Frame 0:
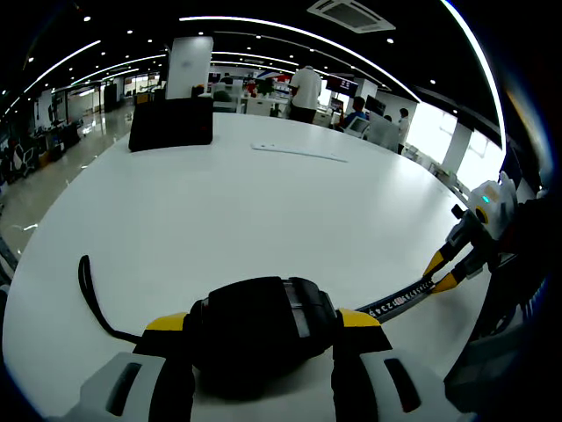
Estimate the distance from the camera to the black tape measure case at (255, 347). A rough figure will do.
6 cm
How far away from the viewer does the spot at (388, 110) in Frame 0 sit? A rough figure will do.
478 cm
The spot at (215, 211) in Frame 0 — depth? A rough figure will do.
24 cm
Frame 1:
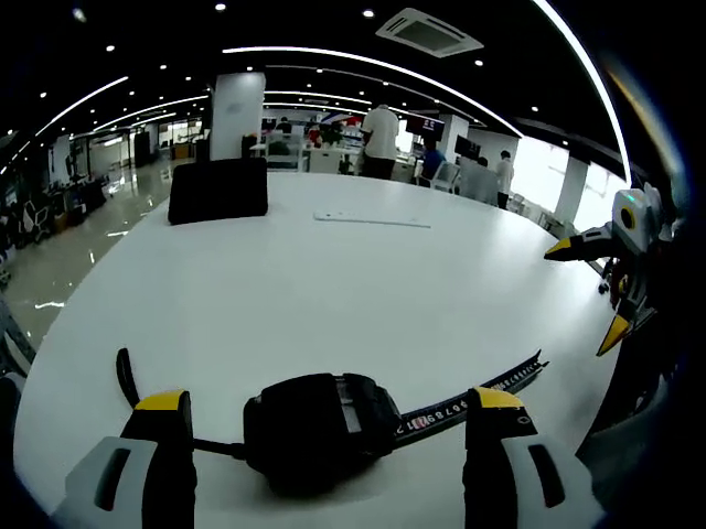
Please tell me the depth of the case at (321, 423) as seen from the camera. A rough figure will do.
9 cm
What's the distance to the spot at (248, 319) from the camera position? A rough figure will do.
23 cm
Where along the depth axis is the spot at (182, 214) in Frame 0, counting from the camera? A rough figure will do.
22 cm
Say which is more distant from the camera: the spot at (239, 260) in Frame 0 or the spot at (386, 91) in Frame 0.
The spot at (386, 91) in Frame 0
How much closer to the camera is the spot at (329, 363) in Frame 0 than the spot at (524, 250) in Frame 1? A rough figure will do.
44 cm
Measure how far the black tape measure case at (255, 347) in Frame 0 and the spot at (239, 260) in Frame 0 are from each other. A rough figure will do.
13 cm
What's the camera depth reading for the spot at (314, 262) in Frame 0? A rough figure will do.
20 cm
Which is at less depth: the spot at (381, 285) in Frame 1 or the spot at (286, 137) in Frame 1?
The spot at (381, 285) in Frame 1
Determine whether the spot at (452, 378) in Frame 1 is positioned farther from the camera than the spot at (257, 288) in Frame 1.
Nope
